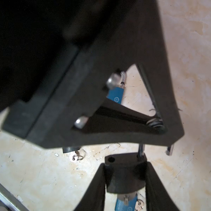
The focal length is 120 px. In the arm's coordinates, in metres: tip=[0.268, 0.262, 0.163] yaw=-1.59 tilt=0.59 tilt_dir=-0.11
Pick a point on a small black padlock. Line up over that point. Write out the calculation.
Small black padlock: pixel (124, 177)
Going straight down, the gripper lands at: (121, 170)
Offset right in the picture ≈ 0.001 m
Offset up in the picture ≈ 0.001 m
Picture right, in the arm's axes = (cos(yaw), sin(yaw)) = (cos(-1.59), sin(-1.59)) = (-0.019, -1.000)
Picture up, in the arm's axes = (-sin(yaw), cos(yaw)) = (1.000, -0.019)
Move = offset right × picture right + offset up × picture up = 0.001 × (-0.019, -1.000) + 0.001 × (1.000, -0.019) = (0.001, -0.001) m
New position = tip + move = (0.268, 0.262) + (0.001, -0.001) = (0.269, 0.261) m
Length of the move = √(0.001² + (-0.001)²) = 0.001 m
Lined up before the move (within 0.02 m)? 0.001 < 0.02, so yes
